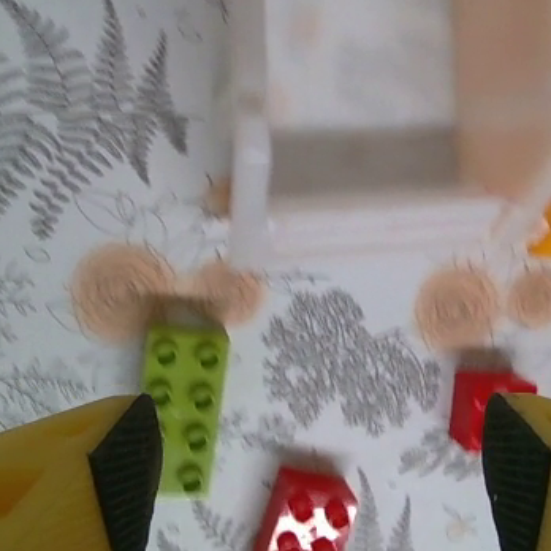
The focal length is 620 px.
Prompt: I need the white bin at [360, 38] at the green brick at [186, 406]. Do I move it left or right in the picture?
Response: Left.

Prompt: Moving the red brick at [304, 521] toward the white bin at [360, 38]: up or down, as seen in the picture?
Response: Up.

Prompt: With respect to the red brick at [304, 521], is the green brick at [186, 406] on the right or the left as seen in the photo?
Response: Left.

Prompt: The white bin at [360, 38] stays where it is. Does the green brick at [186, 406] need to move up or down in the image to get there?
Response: Up.

